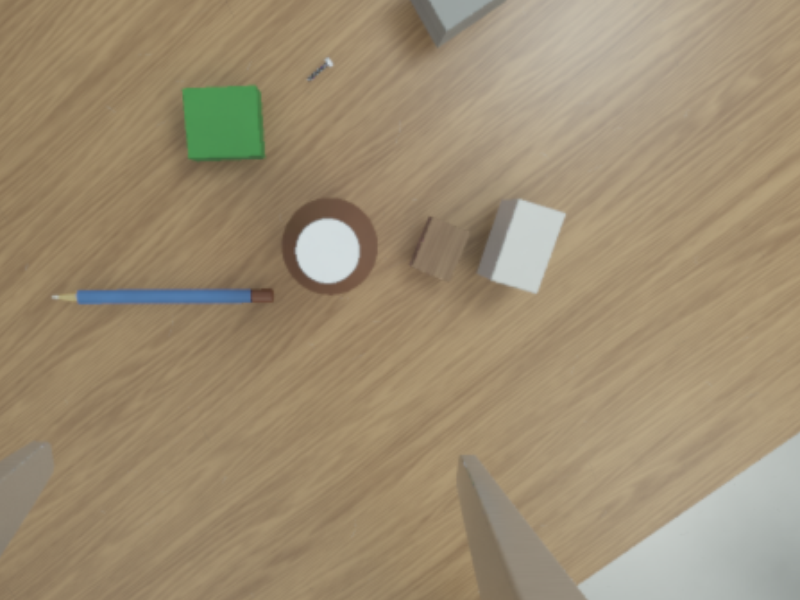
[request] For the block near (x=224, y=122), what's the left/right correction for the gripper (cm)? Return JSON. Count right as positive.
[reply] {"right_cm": -5.1}
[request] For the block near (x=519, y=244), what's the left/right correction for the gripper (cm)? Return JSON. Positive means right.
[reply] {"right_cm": 12.5}
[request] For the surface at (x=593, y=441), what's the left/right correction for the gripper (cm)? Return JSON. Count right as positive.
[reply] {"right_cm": 19.7}
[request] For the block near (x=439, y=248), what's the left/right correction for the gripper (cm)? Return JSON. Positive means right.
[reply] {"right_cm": 8.1}
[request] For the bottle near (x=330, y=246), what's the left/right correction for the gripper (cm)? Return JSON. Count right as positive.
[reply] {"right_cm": 1.5}
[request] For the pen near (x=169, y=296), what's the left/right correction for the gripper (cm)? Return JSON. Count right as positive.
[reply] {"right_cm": -9.5}
